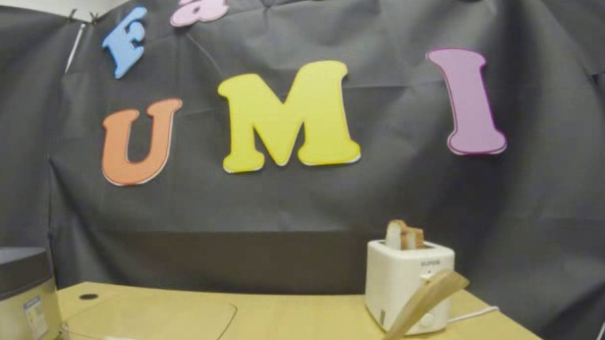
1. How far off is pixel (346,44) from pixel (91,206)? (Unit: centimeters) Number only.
98.0
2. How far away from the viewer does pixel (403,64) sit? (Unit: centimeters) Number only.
76.6
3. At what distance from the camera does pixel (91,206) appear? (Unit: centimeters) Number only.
92.4
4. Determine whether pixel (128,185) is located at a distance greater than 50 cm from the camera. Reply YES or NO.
YES
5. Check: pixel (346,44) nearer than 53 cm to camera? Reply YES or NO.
NO
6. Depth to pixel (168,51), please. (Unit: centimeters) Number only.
102.1
